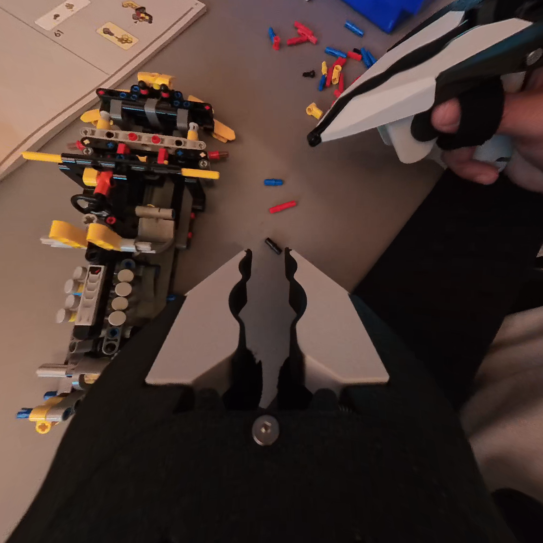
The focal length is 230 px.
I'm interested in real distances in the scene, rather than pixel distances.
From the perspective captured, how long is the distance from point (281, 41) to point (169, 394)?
33.5 centimetres

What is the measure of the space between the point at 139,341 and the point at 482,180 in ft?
0.842

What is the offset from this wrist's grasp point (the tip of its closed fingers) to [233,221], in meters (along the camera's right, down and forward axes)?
(-0.031, -0.027, 0.036)

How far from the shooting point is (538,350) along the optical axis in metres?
0.158

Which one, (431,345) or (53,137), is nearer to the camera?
(431,345)

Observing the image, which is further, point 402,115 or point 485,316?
point 485,316

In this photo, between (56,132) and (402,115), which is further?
(56,132)

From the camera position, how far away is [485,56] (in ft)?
0.355

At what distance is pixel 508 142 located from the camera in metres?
0.168

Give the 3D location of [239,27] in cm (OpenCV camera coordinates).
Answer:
(-3.4, -25.9, 24.1)

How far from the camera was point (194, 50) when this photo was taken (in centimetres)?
22.6

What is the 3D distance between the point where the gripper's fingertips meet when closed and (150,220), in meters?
0.088

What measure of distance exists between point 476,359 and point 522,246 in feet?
0.361

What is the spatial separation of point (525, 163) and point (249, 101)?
9.19 inches

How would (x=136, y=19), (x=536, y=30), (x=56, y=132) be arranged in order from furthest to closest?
(x=136, y=19), (x=56, y=132), (x=536, y=30)

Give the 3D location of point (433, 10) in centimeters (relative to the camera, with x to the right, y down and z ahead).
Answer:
(20.3, -32.8, 28.6)

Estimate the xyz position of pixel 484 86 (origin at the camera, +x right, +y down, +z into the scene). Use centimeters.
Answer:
(11.4, -9.9, 12.2)

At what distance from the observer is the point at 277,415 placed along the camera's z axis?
0.172 feet

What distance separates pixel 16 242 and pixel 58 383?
0.105 metres

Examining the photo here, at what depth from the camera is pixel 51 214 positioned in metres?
0.171

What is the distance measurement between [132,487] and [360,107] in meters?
0.188

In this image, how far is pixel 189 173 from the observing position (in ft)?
0.485

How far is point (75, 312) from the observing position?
12.5 centimetres

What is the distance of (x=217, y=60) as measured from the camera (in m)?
0.227

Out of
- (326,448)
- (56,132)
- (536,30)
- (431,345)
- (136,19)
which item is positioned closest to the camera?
(326,448)

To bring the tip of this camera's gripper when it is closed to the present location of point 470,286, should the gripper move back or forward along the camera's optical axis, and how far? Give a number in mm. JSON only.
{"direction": "forward", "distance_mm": 25}

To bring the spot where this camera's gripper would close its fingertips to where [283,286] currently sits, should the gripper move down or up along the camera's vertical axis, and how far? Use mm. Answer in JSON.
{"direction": "down", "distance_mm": 26}
